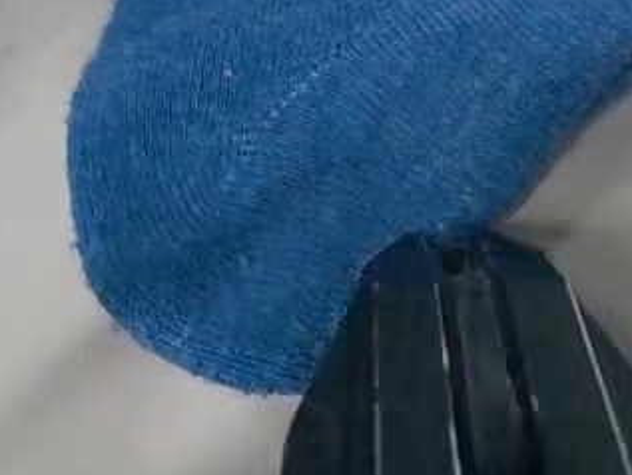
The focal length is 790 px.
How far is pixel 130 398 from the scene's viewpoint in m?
0.112

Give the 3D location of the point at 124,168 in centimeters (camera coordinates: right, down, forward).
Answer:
(-2.8, -1.0, 11.6)

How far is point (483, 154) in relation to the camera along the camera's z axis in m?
0.094

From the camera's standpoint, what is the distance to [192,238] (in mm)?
105

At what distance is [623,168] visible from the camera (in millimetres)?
94

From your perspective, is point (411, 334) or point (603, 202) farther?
point (603, 202)

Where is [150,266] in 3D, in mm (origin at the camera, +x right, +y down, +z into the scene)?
(-22, 4, 108)

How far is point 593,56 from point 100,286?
7.5 cm

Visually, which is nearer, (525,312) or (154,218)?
(525,312)

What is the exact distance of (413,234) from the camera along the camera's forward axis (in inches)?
3.66

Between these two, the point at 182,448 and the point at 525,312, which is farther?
the point at 182,448

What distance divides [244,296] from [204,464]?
0.023 metres

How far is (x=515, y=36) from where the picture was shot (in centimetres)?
10.0

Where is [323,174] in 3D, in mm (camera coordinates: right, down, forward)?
(1, -8, 101)

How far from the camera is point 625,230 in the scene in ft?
0.302

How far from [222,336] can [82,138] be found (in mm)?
44

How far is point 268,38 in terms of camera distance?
108 mm

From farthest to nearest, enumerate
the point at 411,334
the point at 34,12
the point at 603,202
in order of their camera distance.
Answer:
the point at 34,12
the point at 603,202
the point at 411,334

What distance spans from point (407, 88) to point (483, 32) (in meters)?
0.013

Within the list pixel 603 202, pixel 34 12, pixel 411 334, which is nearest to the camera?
pixel 411 334

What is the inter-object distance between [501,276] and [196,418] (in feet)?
0.161

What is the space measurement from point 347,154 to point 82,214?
0.044 meters

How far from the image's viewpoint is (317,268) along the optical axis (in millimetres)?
99
